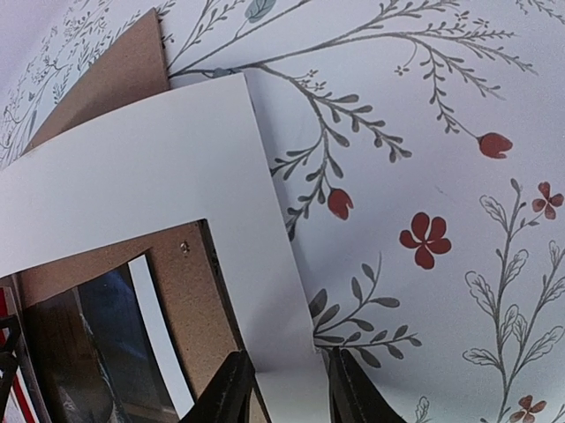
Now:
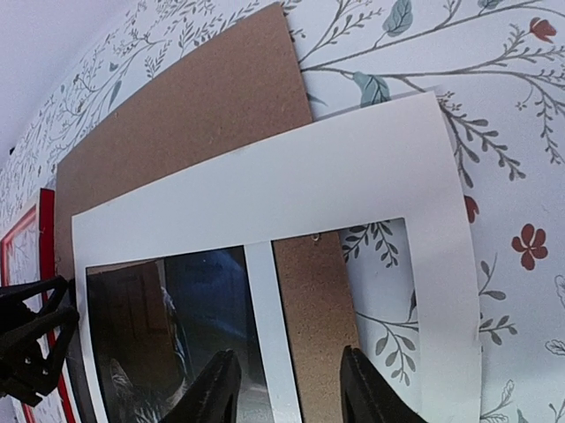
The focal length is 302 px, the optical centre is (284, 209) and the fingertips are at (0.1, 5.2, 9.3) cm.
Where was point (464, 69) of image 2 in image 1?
[331, 40]
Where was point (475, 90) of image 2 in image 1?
[342, 62]
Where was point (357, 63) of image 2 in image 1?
[217, 59]
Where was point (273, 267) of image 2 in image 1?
[152, 285]
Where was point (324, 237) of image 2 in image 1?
[191, 248]
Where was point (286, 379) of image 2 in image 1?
[187, 399]
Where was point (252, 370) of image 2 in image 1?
[159, 392]
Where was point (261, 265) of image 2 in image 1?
[144, 284]
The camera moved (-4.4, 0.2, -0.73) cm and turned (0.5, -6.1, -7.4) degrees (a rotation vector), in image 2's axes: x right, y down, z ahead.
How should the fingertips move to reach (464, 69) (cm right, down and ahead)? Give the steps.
Match in image 1: (331, 40)
Lens distortion: too large to triangulate
Depth ≈ 10.9 cm
Right of the camera ≈ 8.2 cm
Down from the camera ≈ -6.4 cm
Offset = (right, down, depth) − fingertips = (8.2, -6.4, 10.9) − (0.1, 5.2, 9.3) = (8.1, -11.6, 1.6) cm
Is that point where the fingertips would close? no
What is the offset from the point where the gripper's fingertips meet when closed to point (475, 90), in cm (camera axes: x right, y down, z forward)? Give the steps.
Match in image 1: (342, 62)
Lens distortion: too large to triangulate
Depth ≈ 10.6 cm
Right of the camera ≈ 8.3 cm
Down from the camera ≈ -5.2 cm
Offset = (right, down, depth) − fingertips = (8.3, -5.2, 10.6) − (0.1, 5.2, 9.3) = (8.2, -10.4, 1.3) cm
Is that point where the fingertips would close? no
